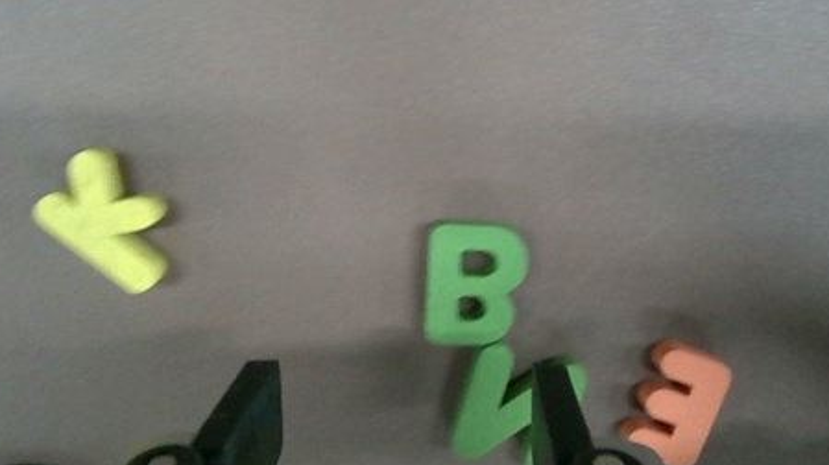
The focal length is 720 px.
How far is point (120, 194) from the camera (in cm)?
17.6
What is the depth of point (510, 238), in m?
0.180
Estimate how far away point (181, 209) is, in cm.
18.2
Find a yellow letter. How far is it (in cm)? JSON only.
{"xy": [102, 220], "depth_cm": 17.3}
